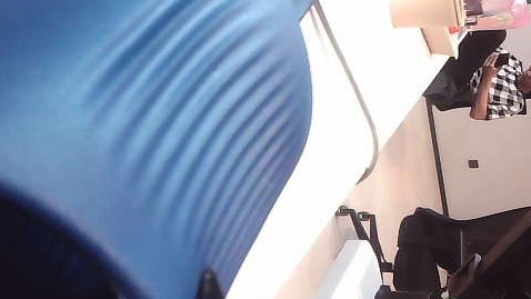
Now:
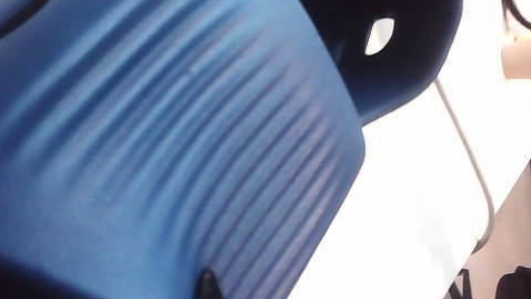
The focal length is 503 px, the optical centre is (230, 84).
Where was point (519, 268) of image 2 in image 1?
[418, 209]
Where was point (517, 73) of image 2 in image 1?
[403, 22]
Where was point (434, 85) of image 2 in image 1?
[325, 28]
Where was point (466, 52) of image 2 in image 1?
[355, 1]
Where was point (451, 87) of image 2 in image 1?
[341, 31]
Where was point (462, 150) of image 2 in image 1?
[351, 88]
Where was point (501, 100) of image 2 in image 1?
[389, 47]
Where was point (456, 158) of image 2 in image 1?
[345, 95]
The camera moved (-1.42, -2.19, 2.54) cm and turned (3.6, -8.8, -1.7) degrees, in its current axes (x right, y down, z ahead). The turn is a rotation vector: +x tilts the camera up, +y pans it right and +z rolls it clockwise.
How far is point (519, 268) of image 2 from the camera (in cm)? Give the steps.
Same point in image 1: (418, 209)
Lens distortion: small
With the camera's turn undone = (418, 209) rotated by (-3.6, 8.8, 1.7) degrees = (512, 261)
Shift in x = 512 − 519 = -7 px, too small to triangulate
Depth ≈ 243.4 cm
